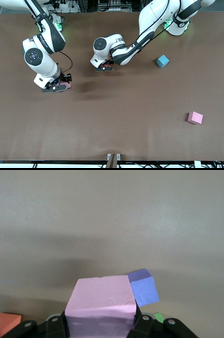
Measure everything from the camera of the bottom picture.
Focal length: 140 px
in the picture how much farther away the green cube at <159, 316> is than the pink block at <101, 304>
[metres] Tell me briefly.
Answer: Depth-wise, the green cube at <159, 316> exceeds the pink block at <101, 304> by 0.230 m.
Compute the depth of the purple block at <144, 288> in camera coordinates. [metres] Tell me briefly.
Answer: From the lens, the purple block at <144, 288> is about 0.282 m away.
Judge whether the surface at <172, 332> lies more than 0.2 m away from the camera.
Answer: no
Looking at this photo, what's the depth of the surface at <105, 215> (metres)? Tell me briefly.
Answer: In this image, the depth of the surface at <105, 215> is roughly 0.311 m.
